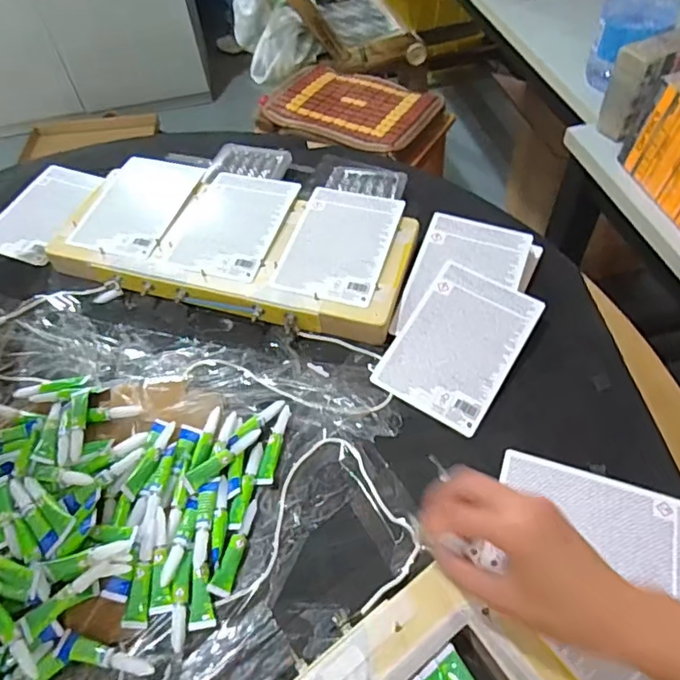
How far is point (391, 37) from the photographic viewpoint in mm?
1355

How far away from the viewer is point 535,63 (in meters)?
0.961

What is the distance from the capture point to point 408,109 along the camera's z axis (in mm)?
1110

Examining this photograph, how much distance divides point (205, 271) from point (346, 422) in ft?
0.781

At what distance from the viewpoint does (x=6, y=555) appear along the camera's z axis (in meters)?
0.462

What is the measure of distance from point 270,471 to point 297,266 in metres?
0.232

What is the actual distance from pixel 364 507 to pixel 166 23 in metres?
2.115

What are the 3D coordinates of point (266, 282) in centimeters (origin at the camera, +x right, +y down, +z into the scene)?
(-8.1, -6.4, 61.4)

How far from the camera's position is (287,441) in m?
0.539

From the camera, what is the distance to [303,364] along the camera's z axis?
0.593m

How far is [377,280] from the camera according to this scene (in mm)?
606

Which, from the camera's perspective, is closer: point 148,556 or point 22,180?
point 148,556

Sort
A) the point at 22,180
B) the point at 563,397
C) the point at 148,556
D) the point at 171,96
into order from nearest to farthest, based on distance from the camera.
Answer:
the point at 148,556 < the point at 563,397 < the point at 22,180 < the point at 171,96

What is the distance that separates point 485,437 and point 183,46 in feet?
6.819

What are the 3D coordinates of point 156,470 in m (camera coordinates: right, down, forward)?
(-0.167, 0.119, 0.505)

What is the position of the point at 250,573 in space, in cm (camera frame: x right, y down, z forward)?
(-7.6, 19.6, 47.0)

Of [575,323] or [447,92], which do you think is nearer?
[575,323]

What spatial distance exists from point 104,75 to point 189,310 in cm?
193.2

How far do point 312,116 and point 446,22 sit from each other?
4.628ft

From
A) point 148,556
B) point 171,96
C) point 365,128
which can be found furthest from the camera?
point 171,96

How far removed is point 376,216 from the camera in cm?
65.4

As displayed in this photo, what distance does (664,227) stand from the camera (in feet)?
2.254

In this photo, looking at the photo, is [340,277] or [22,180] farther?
[22,180]
